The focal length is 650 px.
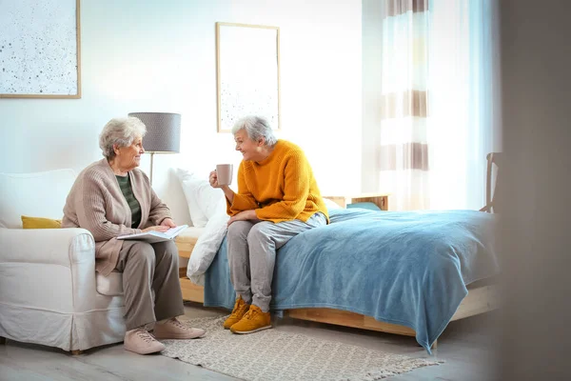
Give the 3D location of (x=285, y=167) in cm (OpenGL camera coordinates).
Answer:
(0, 12, -329)

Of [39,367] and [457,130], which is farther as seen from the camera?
[457,130]

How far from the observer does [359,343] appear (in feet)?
9.26

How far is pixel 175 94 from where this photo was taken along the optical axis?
14.9 ft

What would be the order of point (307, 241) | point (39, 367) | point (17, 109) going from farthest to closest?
point (17, 109) → point (307, 241) → point (39, 367)

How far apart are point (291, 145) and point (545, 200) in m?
3.08

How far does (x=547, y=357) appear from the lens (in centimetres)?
27

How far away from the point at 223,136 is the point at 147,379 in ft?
8.63

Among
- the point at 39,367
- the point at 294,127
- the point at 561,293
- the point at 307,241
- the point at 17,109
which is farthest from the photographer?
the point at 294,127

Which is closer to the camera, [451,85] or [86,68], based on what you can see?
[86,68]

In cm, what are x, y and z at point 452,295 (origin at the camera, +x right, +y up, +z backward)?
(66, -41, -255)

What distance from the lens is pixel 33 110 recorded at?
3.86 meters

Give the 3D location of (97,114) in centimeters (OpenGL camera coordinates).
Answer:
(-119, 48, -412)

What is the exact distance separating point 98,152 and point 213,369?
2122mm

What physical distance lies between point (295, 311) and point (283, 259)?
27cm

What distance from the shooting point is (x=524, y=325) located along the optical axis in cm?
27

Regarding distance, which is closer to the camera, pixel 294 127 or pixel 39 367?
pixel 39 367

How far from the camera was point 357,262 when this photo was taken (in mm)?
2855

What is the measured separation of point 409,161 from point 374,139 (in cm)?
51

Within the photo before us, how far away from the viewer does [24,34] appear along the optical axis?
3.83 metres

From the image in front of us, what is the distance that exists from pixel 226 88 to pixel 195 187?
852mm

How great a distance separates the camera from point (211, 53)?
4711 mm

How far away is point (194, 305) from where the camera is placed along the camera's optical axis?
396 cm
